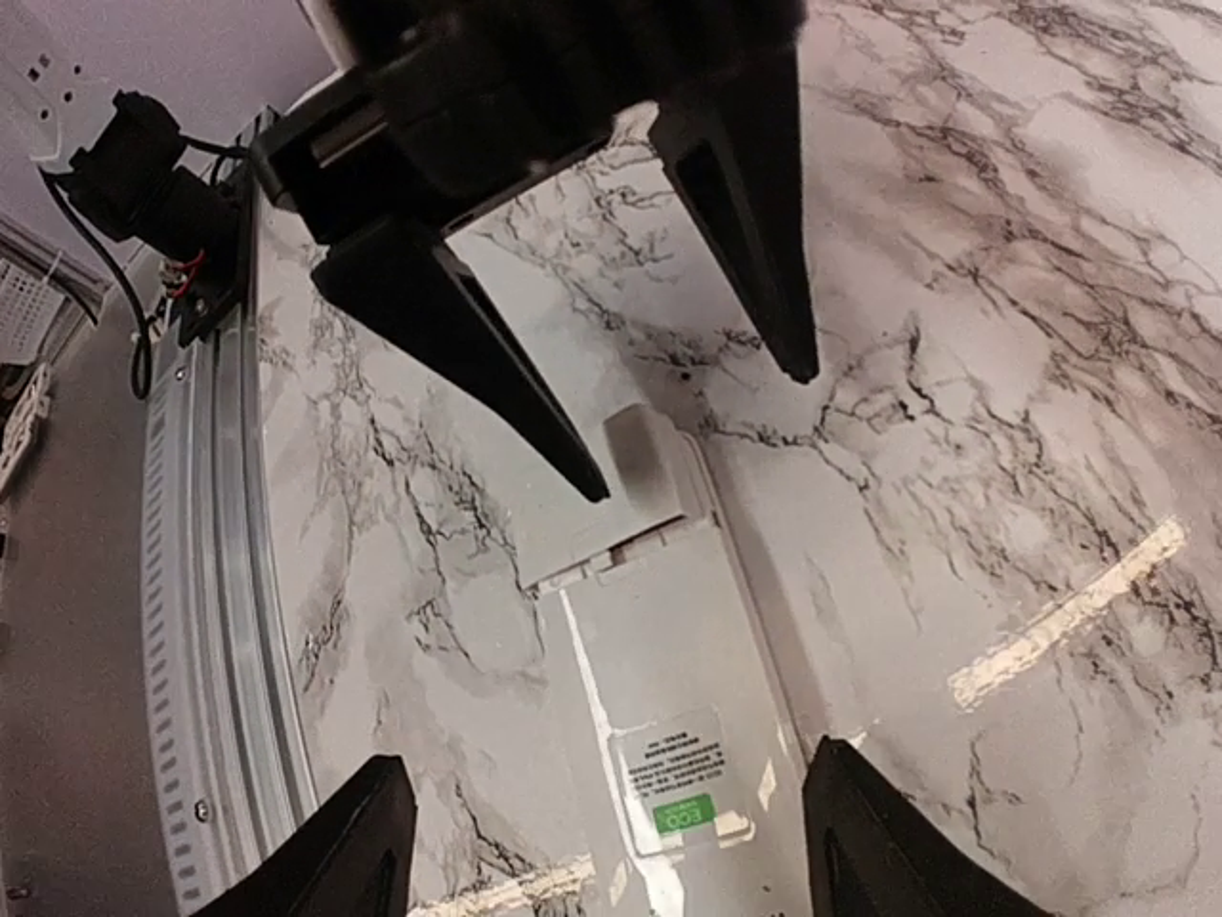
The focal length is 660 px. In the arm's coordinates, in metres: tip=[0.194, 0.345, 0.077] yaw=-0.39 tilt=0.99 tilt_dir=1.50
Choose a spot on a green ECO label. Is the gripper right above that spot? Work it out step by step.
Green ECO label: at (680, 816)
Going straight down, the gripper lands at: (707, 771)
Offset right in the image ≈ -0.008 m
Offset up in the image ≈ -0.011 m
Image right, in the arm's axes = (cos(yaw), sin(yaw)) = (cos(-0.39), sin(-0.39)) = (0.925, -0.380)
Image up, in the arm's axes = (-sin(yaw), cos(yaw)) = (0.380, 0.925)
Move = offset right · image right + offset up · image up = -0.008 · (0.925, -0.380) + (-0.011) · (0.380, 0.925) = (-0.012, -0.007) m
Target = tip + move = (0.194, 0.345) + (-0.012, -0.007) = (0.182, 0.338) m
Length of the move = √((-0.012)² + (-0.007)²) = 0.014 m
Lined up (within 0.02 m)? 0.014 < 0.02, so yes
